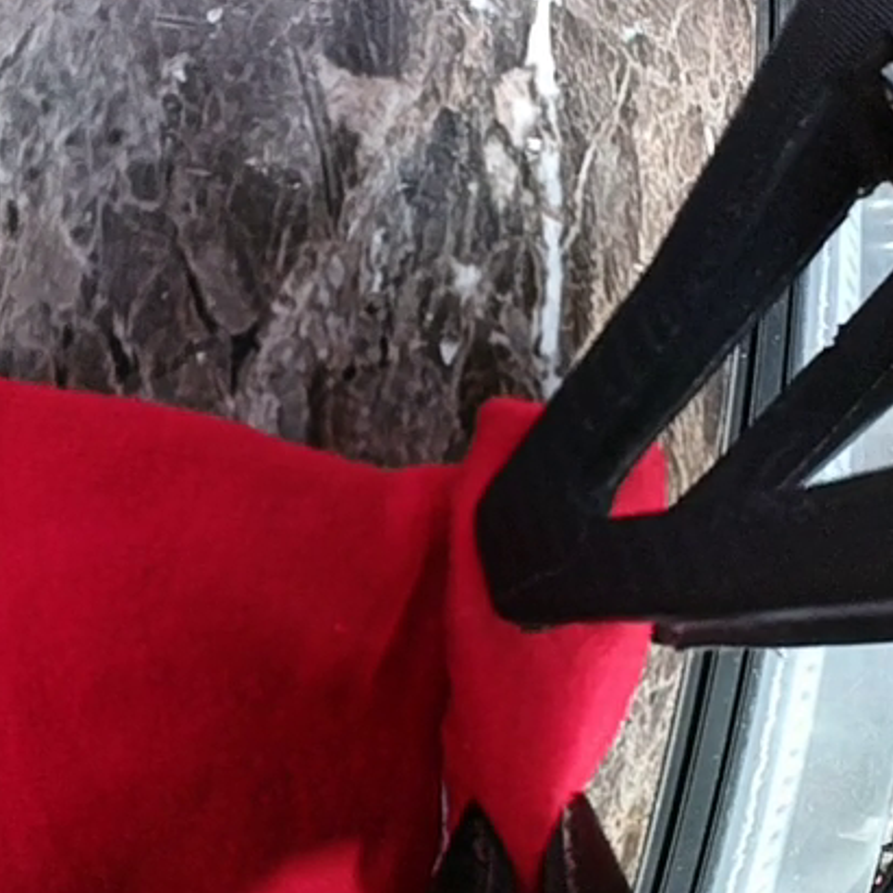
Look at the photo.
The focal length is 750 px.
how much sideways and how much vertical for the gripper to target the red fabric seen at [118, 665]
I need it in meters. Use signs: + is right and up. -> (-0.038, 0.040)
